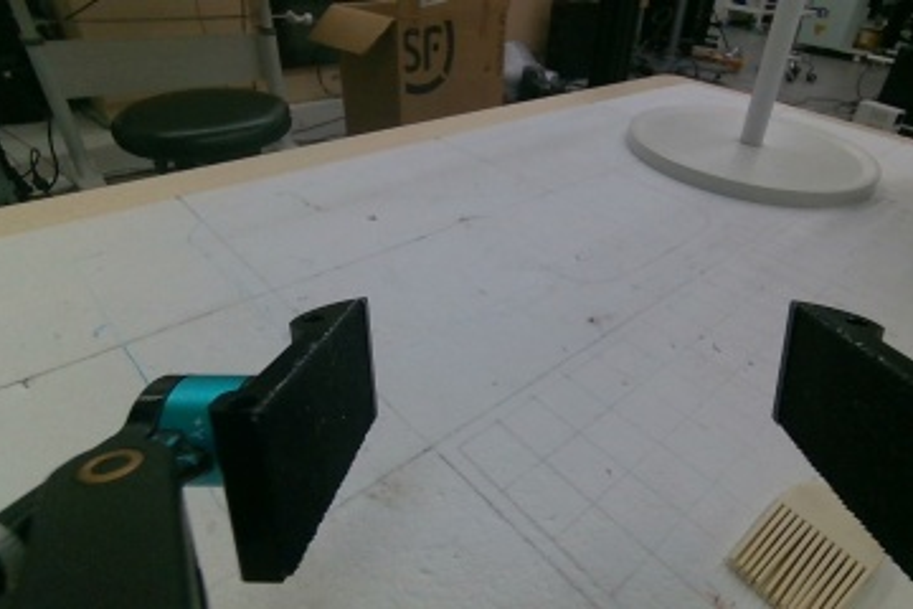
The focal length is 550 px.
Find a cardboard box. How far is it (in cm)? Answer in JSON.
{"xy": [422, 57], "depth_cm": 167.3}
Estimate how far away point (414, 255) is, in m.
0.304
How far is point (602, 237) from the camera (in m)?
0.337
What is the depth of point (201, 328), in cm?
24.0
